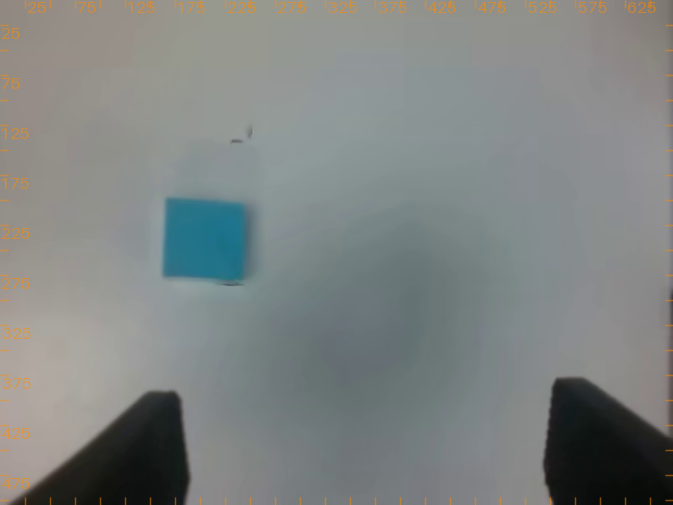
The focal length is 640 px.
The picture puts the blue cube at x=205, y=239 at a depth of 32.8 centimetres.
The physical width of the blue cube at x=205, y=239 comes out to 4.2 centimetres.
